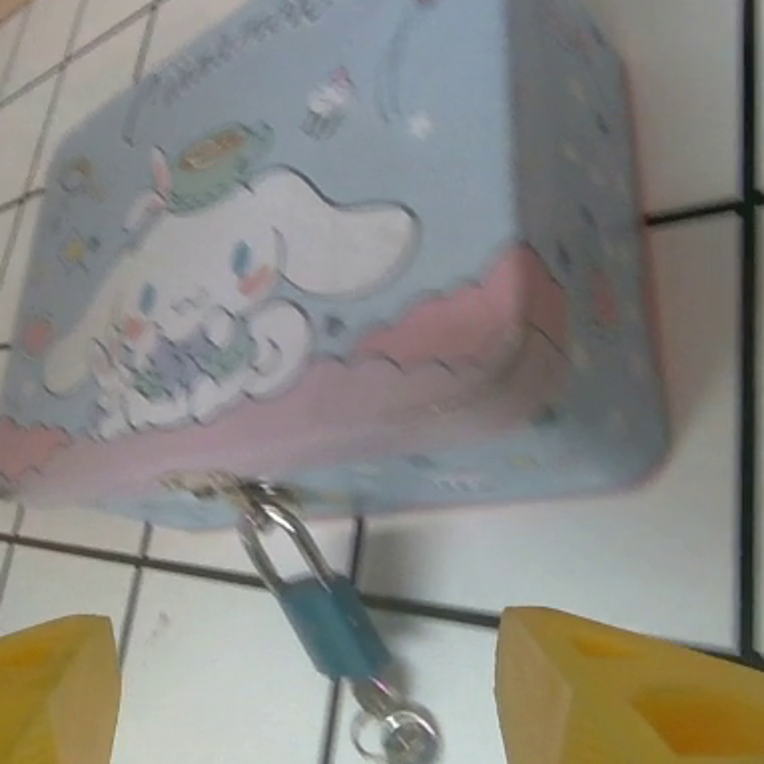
Is there a blue padlock in view? Answer yes or no. yes
Do I correct left or right to get aligned with the key at pixel 405,743? right
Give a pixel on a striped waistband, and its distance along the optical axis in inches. striped waistband not found
